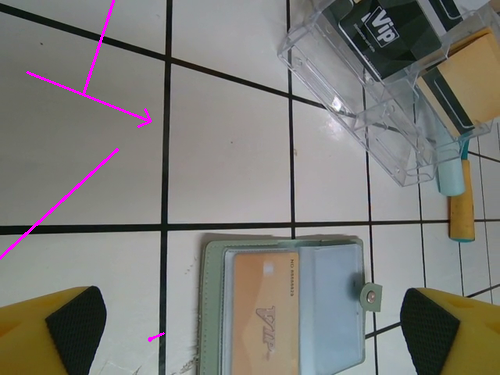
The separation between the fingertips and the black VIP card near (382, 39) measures 0.234m.
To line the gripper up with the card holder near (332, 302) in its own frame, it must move 0.110m down.
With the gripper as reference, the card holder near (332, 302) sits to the right.
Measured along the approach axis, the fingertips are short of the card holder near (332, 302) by 0.105m.
